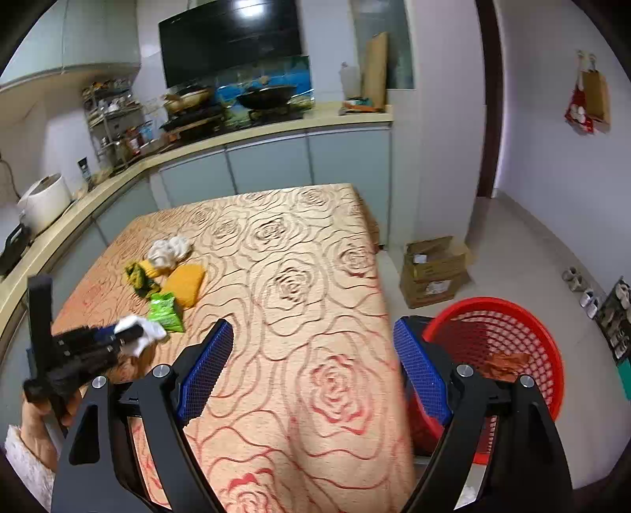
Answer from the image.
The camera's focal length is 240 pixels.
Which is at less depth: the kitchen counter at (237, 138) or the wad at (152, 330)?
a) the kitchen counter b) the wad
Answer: b
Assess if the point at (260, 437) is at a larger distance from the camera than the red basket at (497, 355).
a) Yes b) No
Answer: b
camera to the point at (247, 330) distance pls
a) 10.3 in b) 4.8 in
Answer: a
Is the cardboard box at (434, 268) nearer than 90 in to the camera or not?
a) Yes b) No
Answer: a
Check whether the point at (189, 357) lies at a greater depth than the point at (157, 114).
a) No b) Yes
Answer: a
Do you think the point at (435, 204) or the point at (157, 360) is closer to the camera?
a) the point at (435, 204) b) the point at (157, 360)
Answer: b
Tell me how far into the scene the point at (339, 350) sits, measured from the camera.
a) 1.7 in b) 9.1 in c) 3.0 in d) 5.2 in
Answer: b
